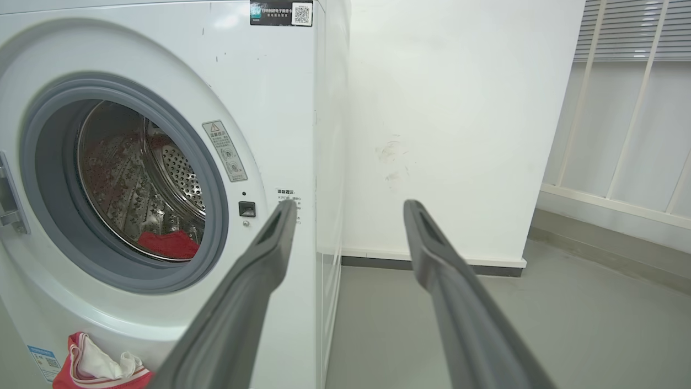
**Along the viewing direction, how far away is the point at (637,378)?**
It's roughly 0.621 metres from the lens.

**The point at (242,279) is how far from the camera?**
Depth: 0.077 metres.

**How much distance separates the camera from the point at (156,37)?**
0.287 metres from the camera.

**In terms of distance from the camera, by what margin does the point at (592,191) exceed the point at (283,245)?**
Something like 1.142 metres.

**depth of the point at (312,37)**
Somewhere near 0.275 metres.

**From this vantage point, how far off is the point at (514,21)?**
Somewhere near 0.750 metres.

